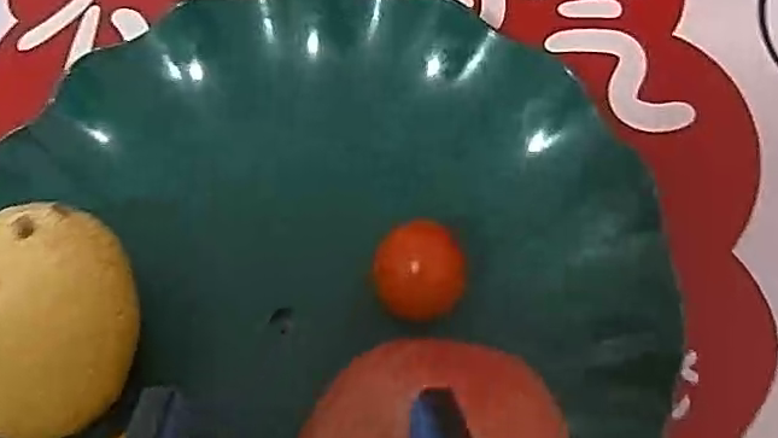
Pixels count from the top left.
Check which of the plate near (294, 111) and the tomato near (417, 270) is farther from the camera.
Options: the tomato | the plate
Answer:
the plate
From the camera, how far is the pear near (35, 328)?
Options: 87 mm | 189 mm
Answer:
189 mm
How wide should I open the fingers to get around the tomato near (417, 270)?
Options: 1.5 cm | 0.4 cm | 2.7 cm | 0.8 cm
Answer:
2.7 cm
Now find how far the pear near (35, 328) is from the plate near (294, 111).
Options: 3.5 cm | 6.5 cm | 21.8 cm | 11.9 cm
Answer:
11.9 cm
